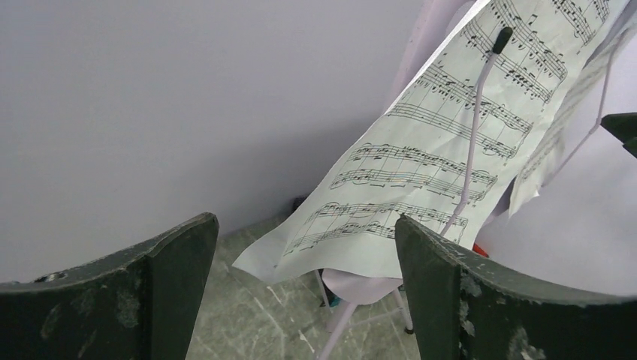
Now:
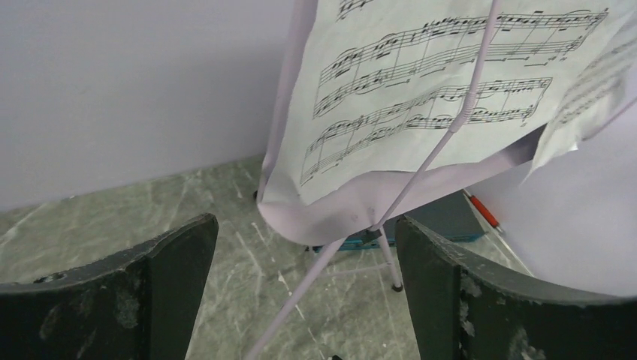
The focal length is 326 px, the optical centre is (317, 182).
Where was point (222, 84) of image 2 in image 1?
[232, 165]
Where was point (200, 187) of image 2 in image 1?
[214, 259]
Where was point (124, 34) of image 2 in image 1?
[154, 137]
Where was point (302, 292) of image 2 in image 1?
[330, 349]
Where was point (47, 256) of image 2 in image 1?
hidden
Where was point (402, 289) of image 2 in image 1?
[413, 332]
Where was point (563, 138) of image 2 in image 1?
[527, 189]
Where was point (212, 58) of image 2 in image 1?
[224, 146]
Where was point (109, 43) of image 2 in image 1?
[141, 146]
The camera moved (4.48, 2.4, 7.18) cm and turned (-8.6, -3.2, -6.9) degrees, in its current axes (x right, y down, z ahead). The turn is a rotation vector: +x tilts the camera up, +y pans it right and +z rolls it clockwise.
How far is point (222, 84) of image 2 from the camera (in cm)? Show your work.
In image 1: (232, 165)
Lens distortion: small
With the camera's turn undone = (232, 165) rotated by (8.6, 3.2, 6.9) degrees = (255, 107)
Disparity in x = 255 - 222 = 33 px
Pixels from centre = 255 - 317 = -62 px
Depth = (focal length · move right - pixels from centre · move ahead) / disparity = (326 · 4.48 - (-62) · 7.18) / 33 = (1460.48 - (-445.16)) / 33 = 1905.64 / 33 = 57.7 cm
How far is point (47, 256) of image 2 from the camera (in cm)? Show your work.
In image 1: hidden, so can't triangulate
Estimated depth ≈ 50.5 cm
